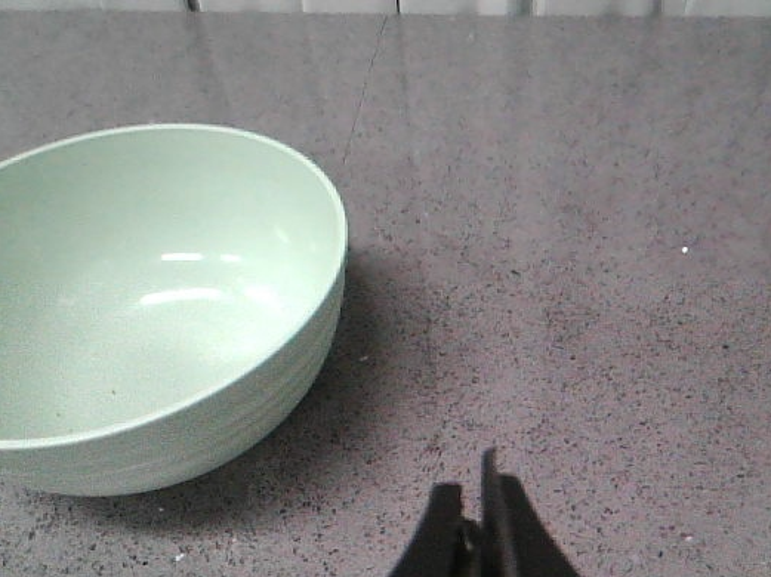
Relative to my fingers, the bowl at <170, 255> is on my left.
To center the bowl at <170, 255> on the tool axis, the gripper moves 6.5 inches left and 1.0 inches down.
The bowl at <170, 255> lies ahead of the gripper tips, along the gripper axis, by 11.3 inches.
